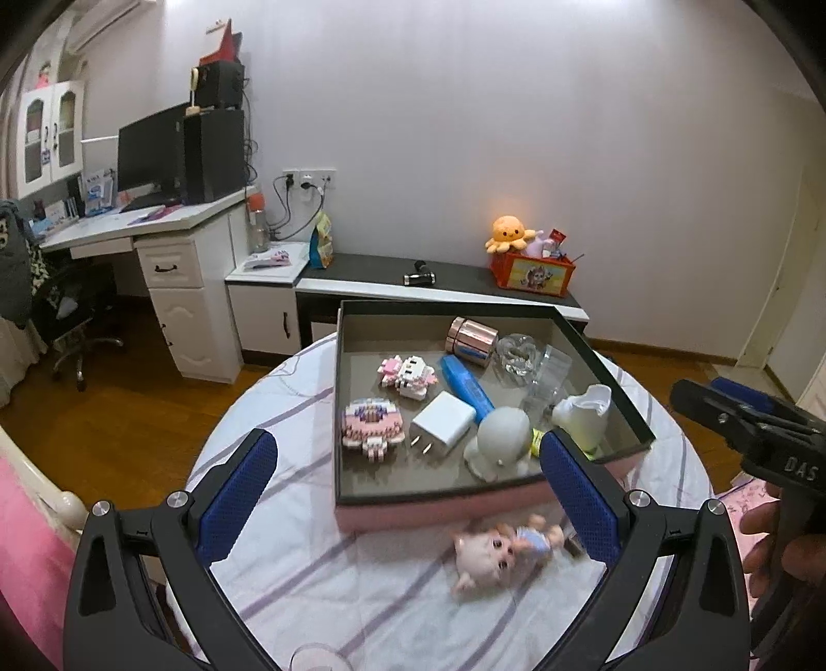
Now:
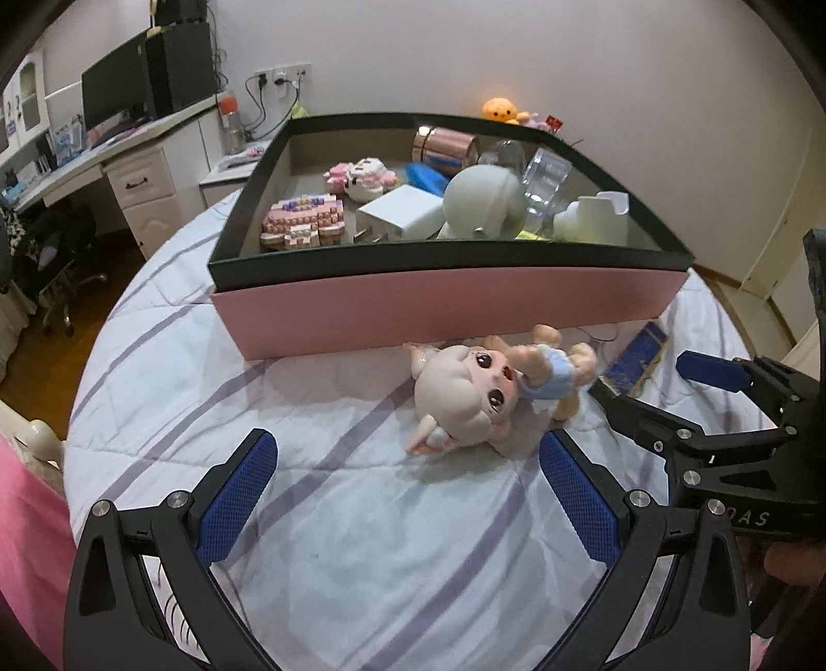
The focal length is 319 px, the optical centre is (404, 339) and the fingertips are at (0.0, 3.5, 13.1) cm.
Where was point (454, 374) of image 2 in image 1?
[481, 555]
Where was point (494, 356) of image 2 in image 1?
[503, 542]
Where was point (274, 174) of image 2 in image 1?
[339, 368]
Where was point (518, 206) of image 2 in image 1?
[527, 440]
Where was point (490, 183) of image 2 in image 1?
[511, 431]
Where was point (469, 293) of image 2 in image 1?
[491, 501]
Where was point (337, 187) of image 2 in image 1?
[390, 384]
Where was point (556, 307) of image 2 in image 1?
[547, 494]
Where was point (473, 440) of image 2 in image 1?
[489, 584]
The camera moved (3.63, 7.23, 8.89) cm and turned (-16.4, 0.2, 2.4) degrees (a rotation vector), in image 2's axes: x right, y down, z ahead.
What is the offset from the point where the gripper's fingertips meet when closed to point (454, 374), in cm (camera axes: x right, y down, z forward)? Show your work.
Match in image 1: (481, 555)
Lens distortion: too large to triangulate
Depth ≈ 11.1 cm
Right of the camera = (x - centre x) · depth / focal length = (454 - 404) · 11.1 / 319 = 1.7 cm
Down from the camera = (y - centre y) · depth / focal length = (374 - 339) · 11.1 / 319 = 1.2 cm
From the fingertips = (right, down, depth) - fingertips = (1.7, 1.2, 11.1) - (0.0, 3.5, 13.1) = (1.7, -2.3, -2.0) cm
Would the fingertips close on that exact spot? no
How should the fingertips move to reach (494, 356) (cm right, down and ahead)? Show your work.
Match in image 1: (503, 542)
Lens distortion: too large to triangulate
Depth ≈ 11.8 cm
Right of the camera = (x - centre x) · depth / focal length = (494 - 404) · 11.8 / 319 = 3.3 cm
Down from the camera = (y - centre y) · depth / focal length = (356 - 339) · 11.8 / 319 = 0.6 cm
From the fingertips = (right, down, depth) - fingertips = (3.3, 0.6, 11.8) - (0.0, 3.5, 13.1) = (3.3, -2.9, -1.3) cm
Would the fingertips close on that exact spot? no
